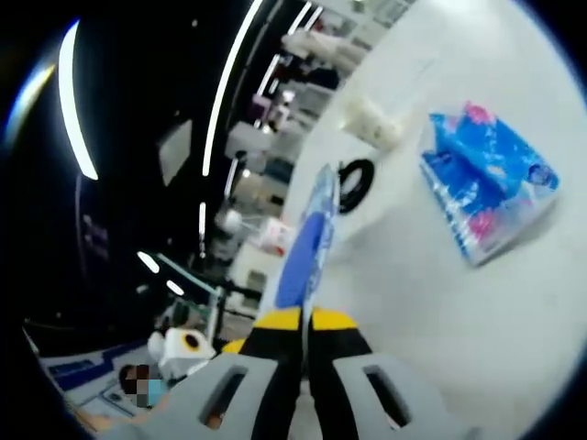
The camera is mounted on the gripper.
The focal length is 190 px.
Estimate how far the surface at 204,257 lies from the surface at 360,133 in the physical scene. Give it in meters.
Roughly 5.637 m in a straight line.
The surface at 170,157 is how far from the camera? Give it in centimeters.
I'd say 258.6 cm.
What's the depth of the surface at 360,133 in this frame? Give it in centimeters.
It's about 25.1 cm away.
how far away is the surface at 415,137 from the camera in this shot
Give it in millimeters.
214 mm.
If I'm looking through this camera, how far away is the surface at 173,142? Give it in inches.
Approximately 97.1 in.
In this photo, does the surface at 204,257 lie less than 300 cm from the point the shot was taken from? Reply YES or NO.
NO
